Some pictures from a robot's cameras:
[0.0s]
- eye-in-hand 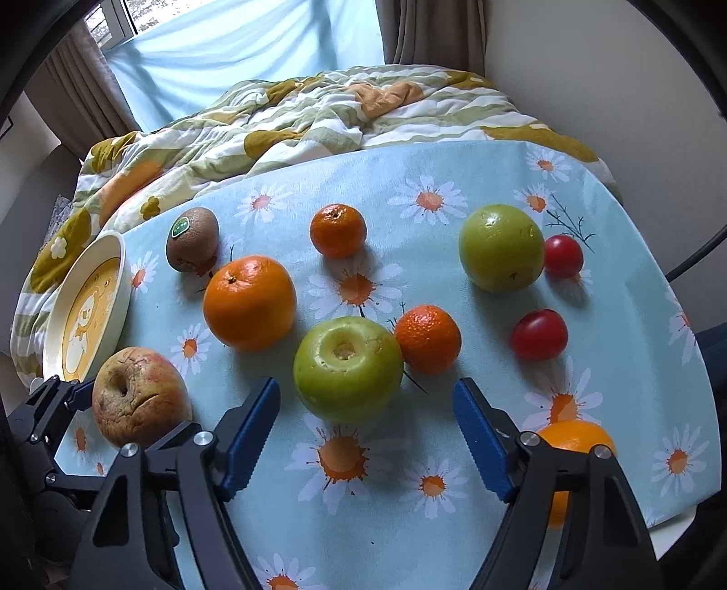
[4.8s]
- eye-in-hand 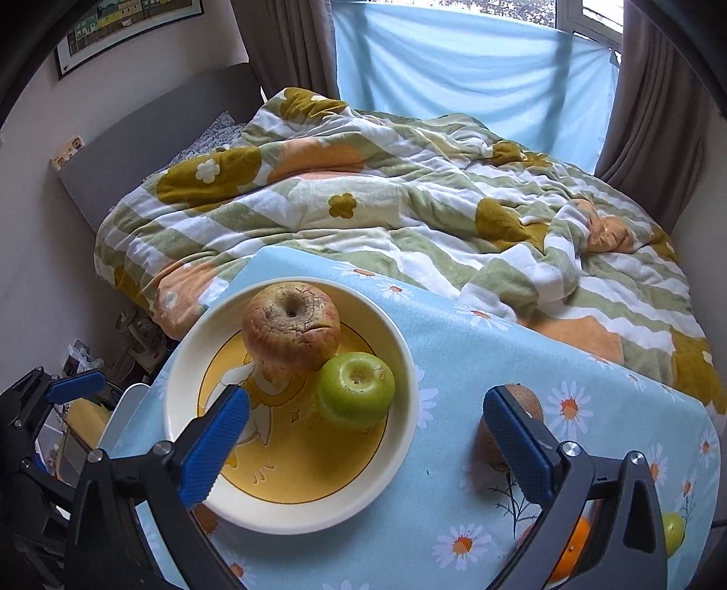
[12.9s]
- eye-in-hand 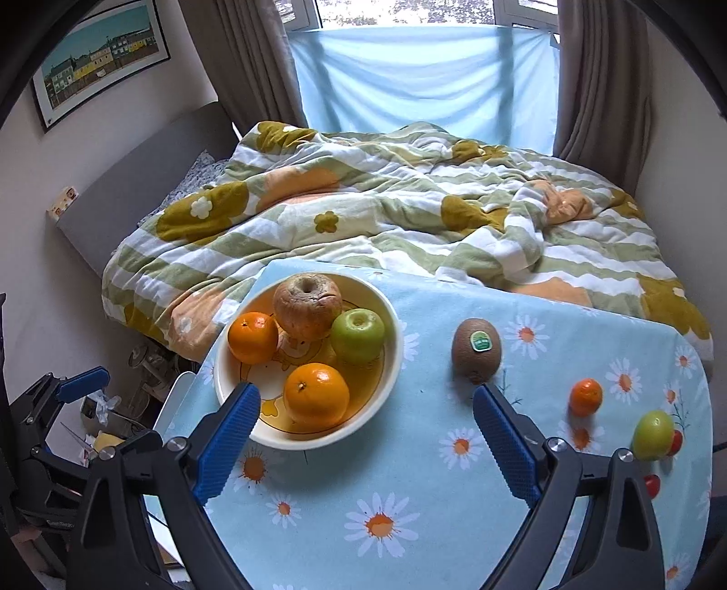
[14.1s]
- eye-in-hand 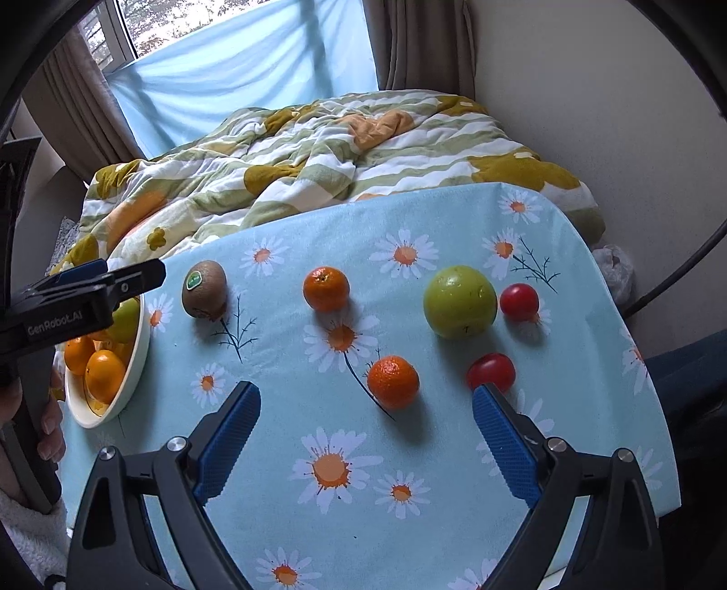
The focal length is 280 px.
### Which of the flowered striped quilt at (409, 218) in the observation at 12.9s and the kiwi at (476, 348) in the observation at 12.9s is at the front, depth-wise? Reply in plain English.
the kiwi

